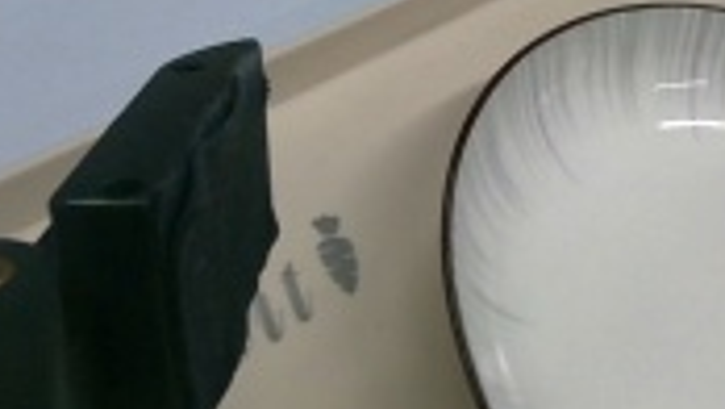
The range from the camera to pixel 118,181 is 7.5 centimeters.
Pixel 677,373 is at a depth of 21.2 centimeters.
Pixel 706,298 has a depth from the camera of 22.7 centimeters.
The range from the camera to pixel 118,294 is 7.4 centimeters.
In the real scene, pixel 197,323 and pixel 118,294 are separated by 0.8 centimeters, point to point.
